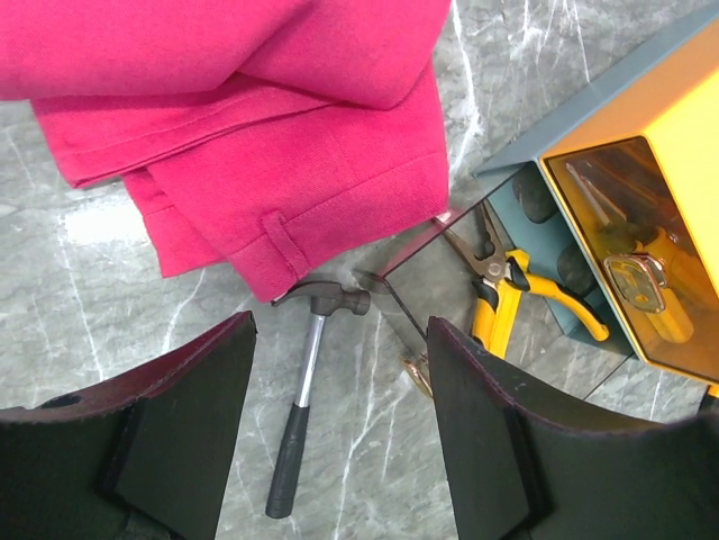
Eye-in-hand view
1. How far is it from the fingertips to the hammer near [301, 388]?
16.5 centimeters
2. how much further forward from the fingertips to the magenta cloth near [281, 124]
16.0 centimeters
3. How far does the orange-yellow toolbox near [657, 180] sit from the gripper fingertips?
16.5 centimeters
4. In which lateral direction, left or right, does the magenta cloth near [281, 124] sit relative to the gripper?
Left
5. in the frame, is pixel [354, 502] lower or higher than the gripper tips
Lower
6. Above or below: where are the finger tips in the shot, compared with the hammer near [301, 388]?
Above
